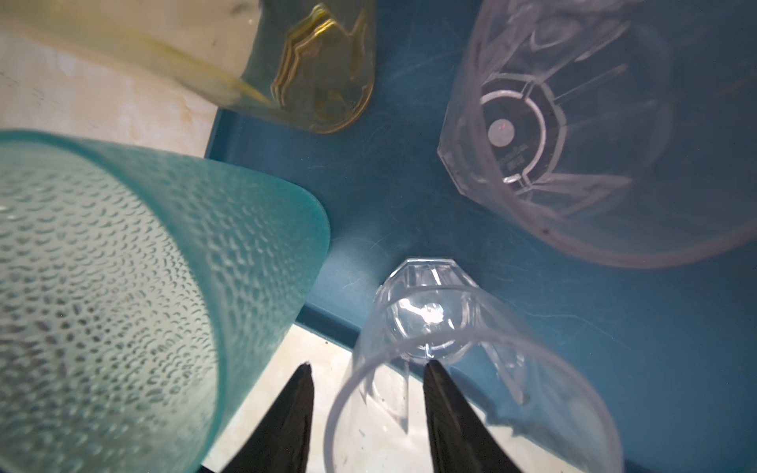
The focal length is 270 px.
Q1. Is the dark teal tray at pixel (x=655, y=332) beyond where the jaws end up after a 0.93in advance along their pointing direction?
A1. Yep

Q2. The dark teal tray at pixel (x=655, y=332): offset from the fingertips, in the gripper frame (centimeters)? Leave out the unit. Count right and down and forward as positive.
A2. (16.8, 3.4, 4.8)

